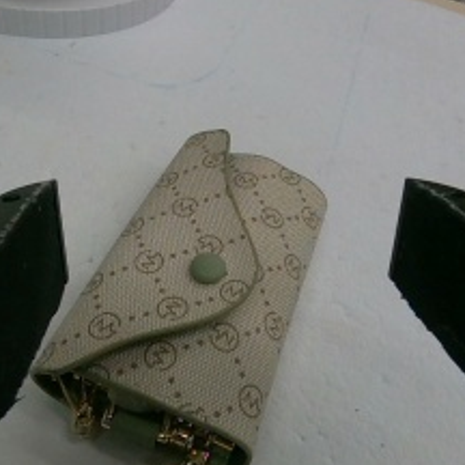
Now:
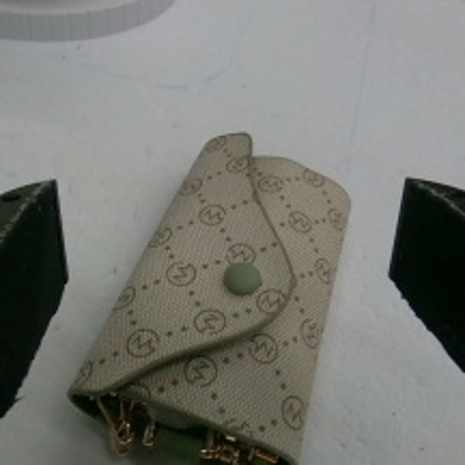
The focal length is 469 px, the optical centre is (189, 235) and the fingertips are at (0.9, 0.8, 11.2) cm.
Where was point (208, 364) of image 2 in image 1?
[168, 349]
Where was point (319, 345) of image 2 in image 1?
[284, 338]
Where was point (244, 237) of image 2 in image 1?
[214, 229]
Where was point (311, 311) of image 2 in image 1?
[276, 304]
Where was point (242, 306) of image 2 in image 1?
[205, 295]
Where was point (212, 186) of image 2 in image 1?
[187, 179]
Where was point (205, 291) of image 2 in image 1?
[171, 279]
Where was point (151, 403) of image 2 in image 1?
[110, 385]
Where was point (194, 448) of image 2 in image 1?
[152, 432]
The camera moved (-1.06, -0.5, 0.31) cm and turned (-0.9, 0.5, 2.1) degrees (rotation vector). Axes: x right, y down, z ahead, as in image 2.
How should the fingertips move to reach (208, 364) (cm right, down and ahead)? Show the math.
In image 1: (168, 349)
Lens distortion: small
Corrected for the turn = (168, 349) rotated by (0.9, -0.5, -2.1) degrees = (168, 342)
Parallax in x = 168 - 208 = -40 px
Pixels from centre = 168 - 189 = -21 px
Depth = (focal length · move right - pixels from centre · move ahead) / parallax = (469 · (-1.06) - (-21) · 0.31) / (-40) = (-497.14 - (-6.51)) / (-40) = -490.63 / (-40) = 12.3 cm
Right of the camera = (x - centre x) · depth / focal length = (208 - 189) · 12.3 / 469 = 0.5 cm
Down from the camera = (y - centre y) · depth / focal length = (364 - 235) · 12.3 / 469 = 3.4 cm
Offset = (right, down, depth) - fingertips = (0.5, 3.4, 12.3) - (0.9, 0.8, 11.2) = (-0.4, 2.6, 1.1) cm
Would closing now pinch that exact spot? no
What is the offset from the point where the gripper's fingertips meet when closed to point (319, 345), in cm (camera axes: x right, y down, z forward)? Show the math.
In image 1: (284, 338)
Lens distortion: small
Corrected for the turn = (284, 338) rotated by (0.9, -0.5, -2.1) degrees = (283, 327)
Parallax in x = 283 - 319 = -36 px
Pixels from centre = 283 - 189 = 94 px
Depth = (focal length · move right - pixels from centre · move ahead) / parallax = (469 · (-1.06) - 94 · 0.31) / (-36) = (-497.14 - 29.14) / (-36) = -526.28 / (-36) = 14.6 cm
Right of the camera = (x - centre x) · depth / focal length = (319 - 189) · 14.6 / 469 = 4.0 cm
Down from the camera = (y - centre y) · depth / focal length = (345 - 235) · 14.6 / 469 = 3.4 cm
Offset = (right, down, depth) - fingertips = (4.0, 3.4, 14.6) - (0.9, 0.8, 11.2) = (3.1, 2.6, 3.4) cm
Would closing now pinch that exact spot? no
